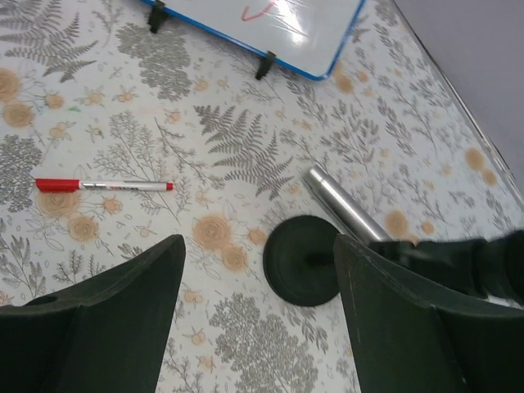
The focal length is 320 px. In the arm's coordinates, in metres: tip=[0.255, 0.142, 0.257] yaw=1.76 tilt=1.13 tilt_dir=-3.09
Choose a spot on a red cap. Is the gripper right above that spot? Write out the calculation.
Red cap: pixel (46, 184)
Spot straight below the gripper: (204, 263)
Gap right in the picture ≈ -0.172 m
Gap up in the picture ≈ 0.079 m
Picture right, in the arm's axes = (cos(yaw), sin(yaw)) = (cos(1.76), sin(1.76)) = (-0.188, 0.982)
Picture up, in the arm's axes = (-sin(yaw), cos(yaw)) = (-0.982, -0.188)
Move = gap right × picture right + gap up × picture up = -0.172 × (-0.188, 0.982) + 0.079 × (-0.982, -0.188) = (-0.045, -0.184) m
New position = tip + move = (0.255, 0.142) + (-0.045, -0.184) = (0.210, -0.042) m
Length of the move = √((-0.045)² + (-0.184)²) = 0.189 m
Lined up (within 0.02 m)? 0.189 ≥ 0.02, so no
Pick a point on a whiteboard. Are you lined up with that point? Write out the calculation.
Whiteboard: pixel (306, 32)
Spot straight below the gripper: (204, 263)
Gap right in the picture ≈ 0.114 m
Gap up in the picture ≈ 0.297 m
Picture right, in the arm's axes = (cos(yaw), sin(yaw)) = (cos(1.76), sin(1.76)) = (-0.188, 0.982)
Picture up, in the arm's axes = (-sin(yaw), cos(yaw)) = (-0.982, -0.188)
Move = gap right × picture right + gap up × picture up = 0.114 × (-0.188, 0.982) + 0.297 × (-0.982, -0.188) = (-0.313, 0.056) m
New position = tip + move = (0.255, 0.142) + (-0.313, 0.056) = (-0.058, 0.198) m
Length of the move = √((-0.313)² + 0.056²) = 0.318 m
Lined up (within 0.02 m)? 0.318 ≥ 0.02, so no
